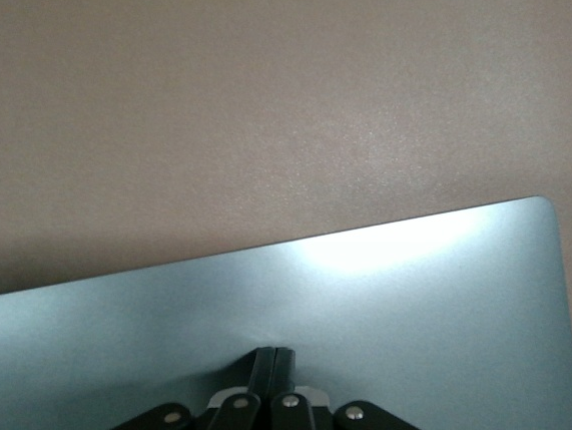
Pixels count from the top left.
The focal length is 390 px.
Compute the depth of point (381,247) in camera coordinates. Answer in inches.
6.7 inches.
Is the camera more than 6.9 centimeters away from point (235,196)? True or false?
True.
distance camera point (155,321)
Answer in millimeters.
157 millimeters.
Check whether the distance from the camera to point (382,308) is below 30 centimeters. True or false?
True.
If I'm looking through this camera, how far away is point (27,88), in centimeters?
15.9 centimeters.
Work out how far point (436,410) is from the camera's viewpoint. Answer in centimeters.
17.2 centimeters.
